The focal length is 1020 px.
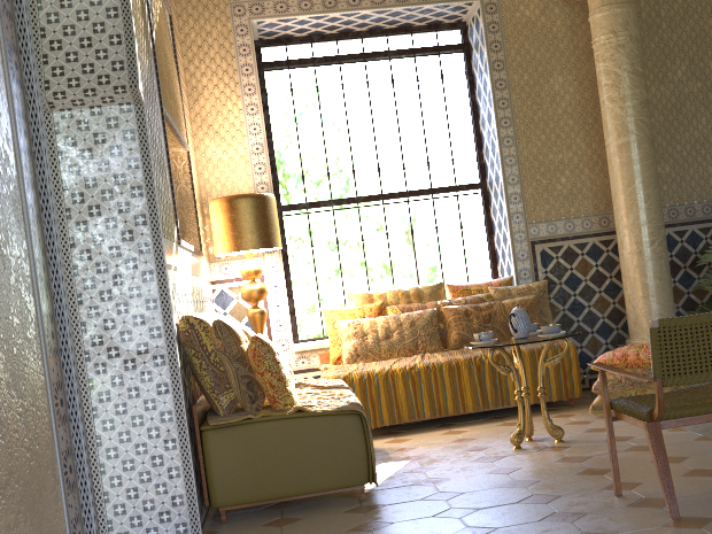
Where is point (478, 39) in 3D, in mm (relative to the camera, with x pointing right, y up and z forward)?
(1560, 2888, 12934)

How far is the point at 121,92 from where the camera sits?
712 centimetres

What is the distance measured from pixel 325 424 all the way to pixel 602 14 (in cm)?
664

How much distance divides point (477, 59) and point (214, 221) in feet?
13.9

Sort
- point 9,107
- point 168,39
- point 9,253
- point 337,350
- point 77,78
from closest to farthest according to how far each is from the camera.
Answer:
point 9,253, point 9,107, point 77,78, point 168,39, point 337,350

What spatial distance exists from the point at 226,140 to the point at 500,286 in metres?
3.71

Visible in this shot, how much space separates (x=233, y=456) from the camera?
24.9 feet

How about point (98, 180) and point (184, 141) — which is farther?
point (184, 141)

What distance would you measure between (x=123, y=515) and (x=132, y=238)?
1925mm

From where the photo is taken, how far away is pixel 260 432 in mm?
7622

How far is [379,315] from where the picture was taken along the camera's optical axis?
39.1ft

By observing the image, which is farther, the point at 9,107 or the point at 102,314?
the point at 102,314

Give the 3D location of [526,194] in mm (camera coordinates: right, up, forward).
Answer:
(2119, 898, 12532)

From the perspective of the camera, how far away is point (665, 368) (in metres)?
6.01

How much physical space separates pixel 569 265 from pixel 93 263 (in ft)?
22.8

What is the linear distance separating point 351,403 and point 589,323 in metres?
5.46

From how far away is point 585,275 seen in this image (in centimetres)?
1256

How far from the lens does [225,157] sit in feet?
40.3

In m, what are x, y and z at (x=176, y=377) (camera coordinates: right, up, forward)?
(-1.25, -0.77, 7.20)

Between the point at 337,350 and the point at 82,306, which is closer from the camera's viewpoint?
the point at 82,306

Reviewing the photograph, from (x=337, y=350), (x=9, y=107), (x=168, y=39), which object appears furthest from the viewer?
(x=337, y=350)

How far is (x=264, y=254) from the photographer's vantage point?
12.3 meters

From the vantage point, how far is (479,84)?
1319cm
